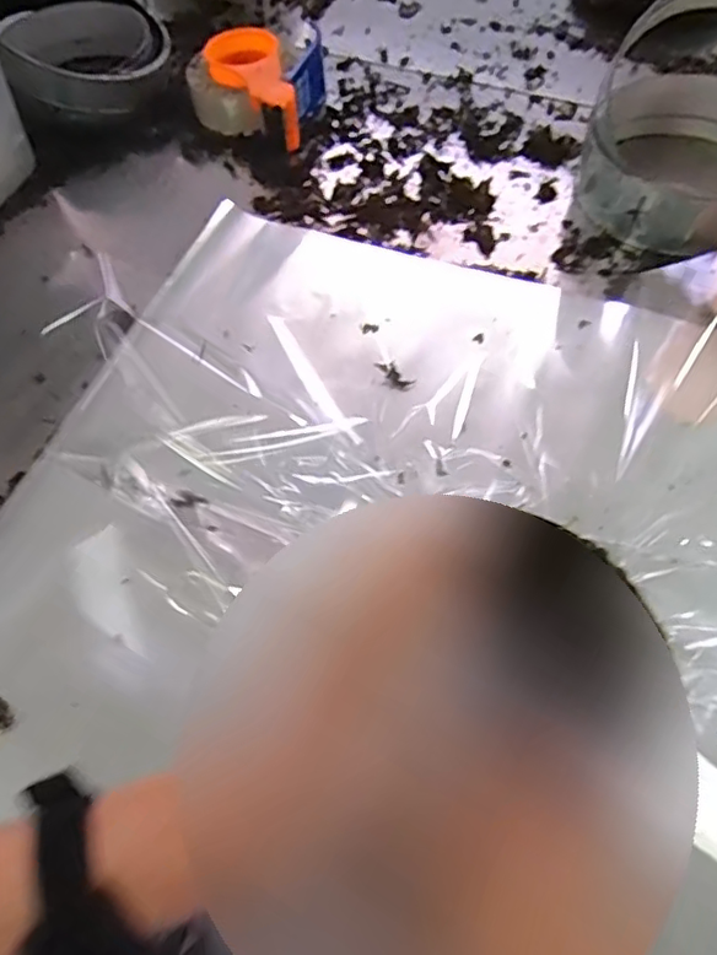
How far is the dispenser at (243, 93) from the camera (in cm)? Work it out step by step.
Opposite edges: (188, 87), (325, 87)
Real size ≈ 14.9 cm
Size in the image = 325 - 188 = 137 px
Focal length ≈ 680 px
Distance = focal length × real size / size in the image = 680 × 14.9 / 137 = 74.0 cm
